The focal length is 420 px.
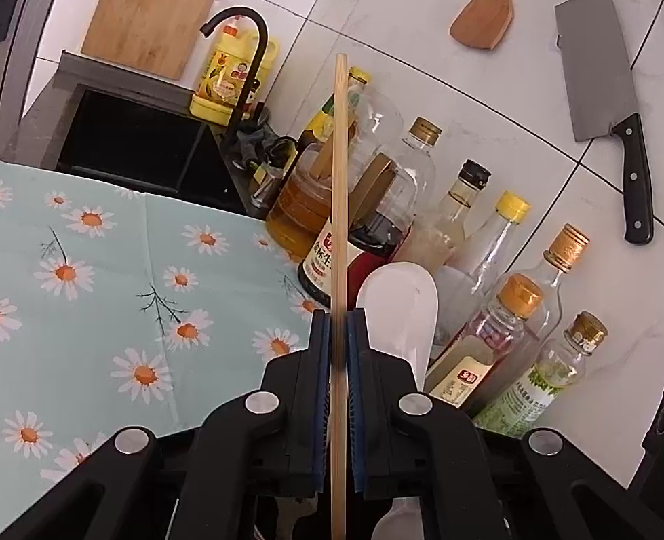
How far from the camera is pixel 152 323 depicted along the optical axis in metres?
0.364

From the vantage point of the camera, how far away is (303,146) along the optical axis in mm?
664

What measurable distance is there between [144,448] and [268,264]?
1.595 feet

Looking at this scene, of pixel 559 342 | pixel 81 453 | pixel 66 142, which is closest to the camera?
pixel 81 453

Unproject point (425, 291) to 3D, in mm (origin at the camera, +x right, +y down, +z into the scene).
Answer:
(37, 9, 166)

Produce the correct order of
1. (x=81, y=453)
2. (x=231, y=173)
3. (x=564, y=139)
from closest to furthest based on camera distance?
(x=81, y=453) → (x=564, y=139) → (x=231, y=173)

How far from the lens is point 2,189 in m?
0.369

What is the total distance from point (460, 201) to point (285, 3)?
740mm

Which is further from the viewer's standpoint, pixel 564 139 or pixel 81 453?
pixel 564 139

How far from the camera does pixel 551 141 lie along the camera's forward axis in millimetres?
397

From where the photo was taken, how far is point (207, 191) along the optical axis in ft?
2.656

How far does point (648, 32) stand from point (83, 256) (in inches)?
25.06

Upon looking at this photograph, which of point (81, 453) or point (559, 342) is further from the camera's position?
point (559, 342)

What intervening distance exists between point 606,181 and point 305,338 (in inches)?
14.15

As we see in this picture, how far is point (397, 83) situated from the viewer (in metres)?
0.608

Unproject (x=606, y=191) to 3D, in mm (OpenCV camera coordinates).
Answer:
(271, -70, 345)

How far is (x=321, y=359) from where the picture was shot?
9.8cm

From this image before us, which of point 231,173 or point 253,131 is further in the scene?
point 253,131

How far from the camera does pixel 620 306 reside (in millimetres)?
326

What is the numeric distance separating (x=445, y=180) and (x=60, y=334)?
1.522 ft

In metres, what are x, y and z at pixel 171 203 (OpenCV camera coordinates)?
(-0.221, -0.087, 0.544)

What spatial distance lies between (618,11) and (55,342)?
0.643 meters

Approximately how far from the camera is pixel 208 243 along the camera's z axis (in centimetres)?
51.8
